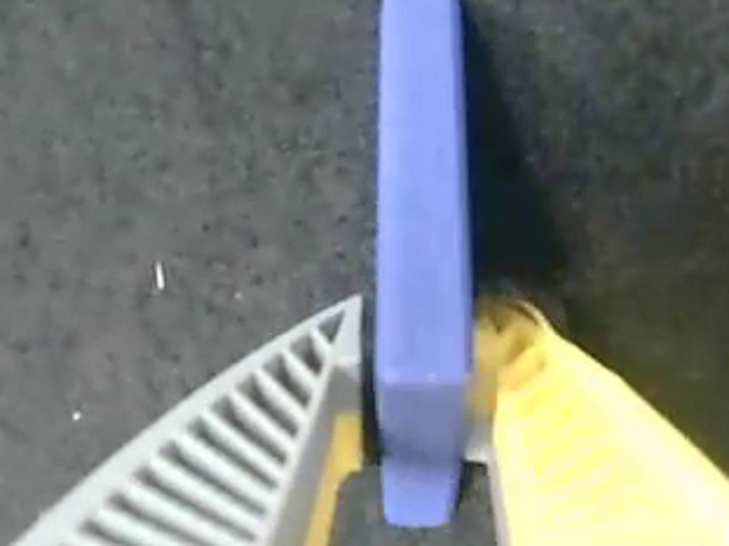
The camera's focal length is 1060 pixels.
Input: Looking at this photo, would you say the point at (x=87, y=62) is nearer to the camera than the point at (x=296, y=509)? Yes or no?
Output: no
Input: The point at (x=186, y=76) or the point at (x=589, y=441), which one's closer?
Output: the point at (x=589, y=441)
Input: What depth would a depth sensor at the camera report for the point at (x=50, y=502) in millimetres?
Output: 153 millimeters
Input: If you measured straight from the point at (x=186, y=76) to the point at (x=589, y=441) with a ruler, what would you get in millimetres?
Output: 64 millimeters
